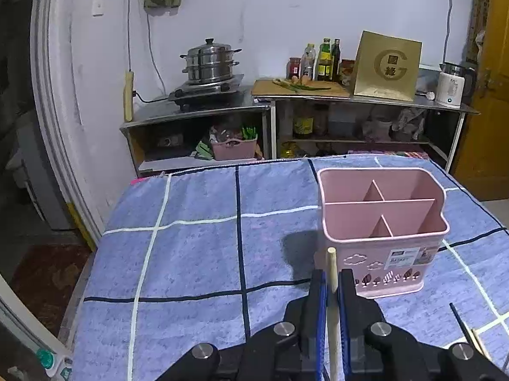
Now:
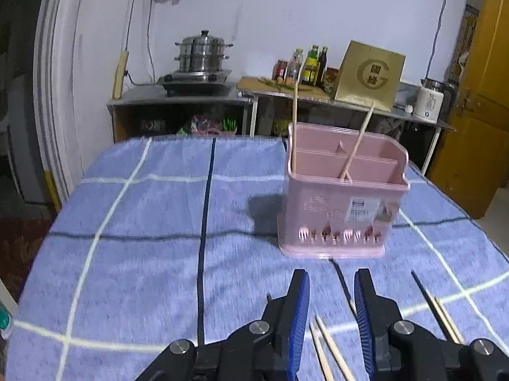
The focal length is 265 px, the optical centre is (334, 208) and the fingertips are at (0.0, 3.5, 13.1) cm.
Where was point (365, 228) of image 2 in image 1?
[405, 270]
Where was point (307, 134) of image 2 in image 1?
[337, 178]
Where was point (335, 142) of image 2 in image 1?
[367, 181]
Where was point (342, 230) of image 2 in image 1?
[382, 275]
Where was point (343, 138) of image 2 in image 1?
[375, 175]
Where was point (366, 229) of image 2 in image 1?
[406, 271]
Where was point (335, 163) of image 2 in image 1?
[371, 214]
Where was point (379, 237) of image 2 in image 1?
[419, 274]
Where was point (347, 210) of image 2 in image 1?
[387, 260]
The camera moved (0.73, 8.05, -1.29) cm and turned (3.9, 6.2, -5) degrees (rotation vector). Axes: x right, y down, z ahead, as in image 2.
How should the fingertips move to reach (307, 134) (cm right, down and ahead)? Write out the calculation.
Same point in image 1: (337, 178)
Lens distortion: small
Without the rotation = (337, 178) rotated by (-3.9, -6.2, 5) degrees = (310, 195)
Shift in y = 195 - 134 = 61 px
Pixels from centre = 195 - 208 = -13 px
Depth = (focal length * move down - pixels from centre * move ahead) / shift = (265 * 8.05 - (-13) * (-1.29)) / 61 = (2133.25 - 16.77) / 61 = 2116.48 / 61 = 34.7 cm
Right of the camera ~ -3.6 cm
Down from the camera ~ -10.0 cm
Offset = (right, down, depth) - fingertips = (-3.6, -10.0, 34.7) - (0.0, 3.5, 13.1) = (-3.6, -13.5, 21.6) cm
Between the fingers? no
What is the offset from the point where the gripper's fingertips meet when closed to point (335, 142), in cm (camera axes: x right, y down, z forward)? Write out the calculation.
Same point in image 1: (367, 181)
Lens distortion: small
Without the rotation = (367, 181) rotated by (-3.9, -6.2, 5) degrees = (340, 201)
Shift in y = 201 - 142 = 59 px
Pixels from centre = 201 - 208 = -7 px
Depth = (focal length * move down - pixels from centre * move ahead) / shift = (265 * 8.05 - (-7) * (-1.29)) / 59 = (2133.25 - 9.03) / 59 = 2124.22 / 59 = 36.0 cm
Right of the camera ~ 0.1 cm
Down from the camera ~ -9.2 cm
Offset = (right, down, depth) - fingertips = (0.1, -9.2, 36.0) - (0.0, 3.5, 13.1) = (0.1, -12.7, 22.9) cm
Between the fingers? no
